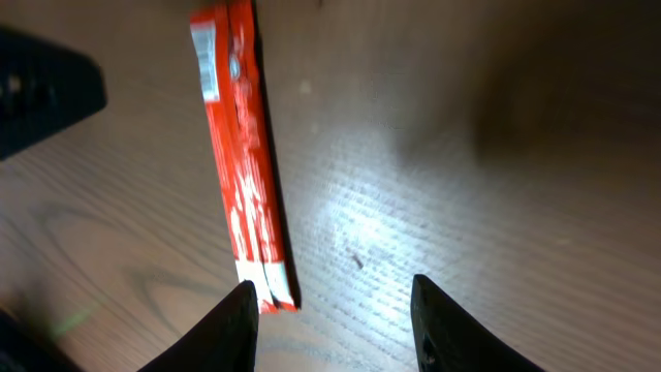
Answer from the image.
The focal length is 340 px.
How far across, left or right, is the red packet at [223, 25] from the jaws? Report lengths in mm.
For the red packet at [223, 25]: 46 mm to the left.
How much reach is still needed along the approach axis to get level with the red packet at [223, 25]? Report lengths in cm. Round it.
About 9 cm, forward only.
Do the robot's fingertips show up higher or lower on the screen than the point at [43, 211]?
The robot's fingertips are lower in the photo.
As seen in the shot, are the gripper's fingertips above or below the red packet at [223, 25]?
In the shot, the gripper's fingertips are below the red packet at [223, 25].
